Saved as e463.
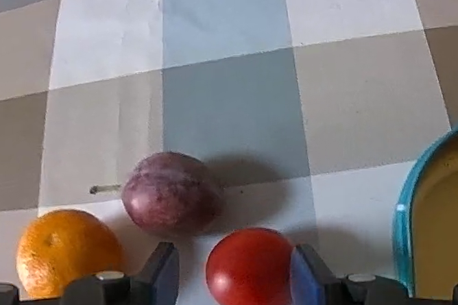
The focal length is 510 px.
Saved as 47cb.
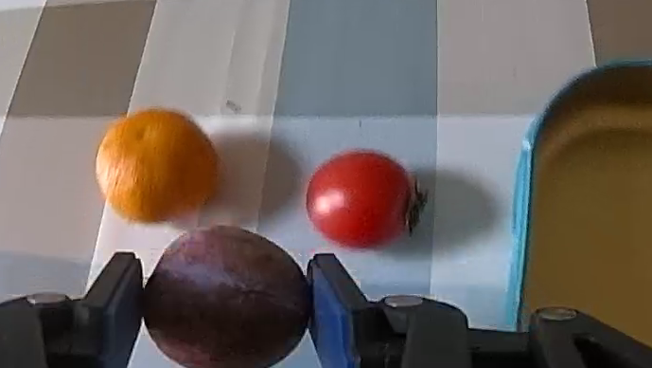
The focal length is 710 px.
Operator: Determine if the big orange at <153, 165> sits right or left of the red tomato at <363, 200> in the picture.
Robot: left
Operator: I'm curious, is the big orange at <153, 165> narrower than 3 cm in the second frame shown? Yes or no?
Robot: no
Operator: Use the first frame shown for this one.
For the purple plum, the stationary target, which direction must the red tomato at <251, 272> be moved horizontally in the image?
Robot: left
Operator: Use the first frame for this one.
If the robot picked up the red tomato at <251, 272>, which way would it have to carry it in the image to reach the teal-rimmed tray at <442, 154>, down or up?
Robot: up
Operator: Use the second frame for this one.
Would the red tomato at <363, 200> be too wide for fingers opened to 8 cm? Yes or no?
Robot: no
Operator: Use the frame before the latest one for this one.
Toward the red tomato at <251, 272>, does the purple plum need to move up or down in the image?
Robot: down
